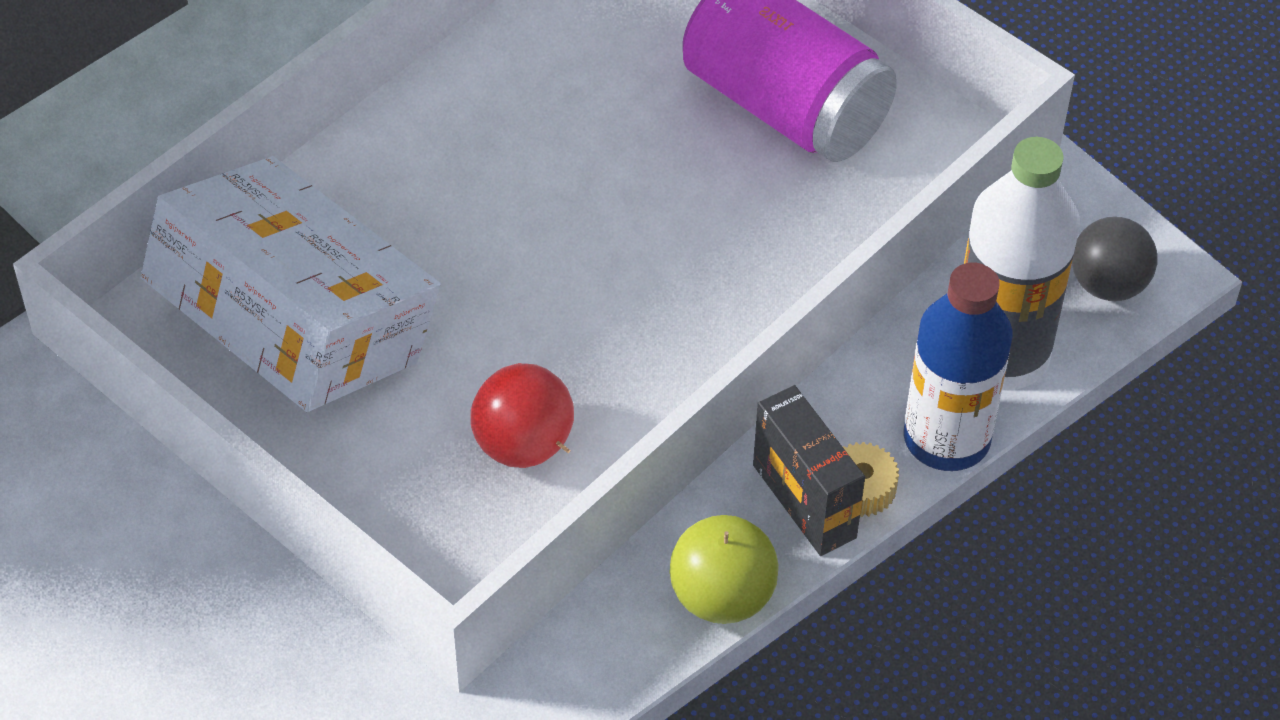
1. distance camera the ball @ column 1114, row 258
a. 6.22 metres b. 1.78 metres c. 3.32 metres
b. 1.78 metres
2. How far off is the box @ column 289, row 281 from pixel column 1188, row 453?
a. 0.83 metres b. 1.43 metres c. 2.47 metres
b. 1.43 metres
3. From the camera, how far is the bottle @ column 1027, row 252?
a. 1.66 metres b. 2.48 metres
a. 1.66 metres
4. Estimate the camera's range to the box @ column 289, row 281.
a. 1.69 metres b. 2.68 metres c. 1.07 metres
a. 1.69 metres
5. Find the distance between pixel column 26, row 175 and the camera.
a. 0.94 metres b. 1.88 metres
b. 1.88 metres
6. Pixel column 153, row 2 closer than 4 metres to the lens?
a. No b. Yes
b. Yes
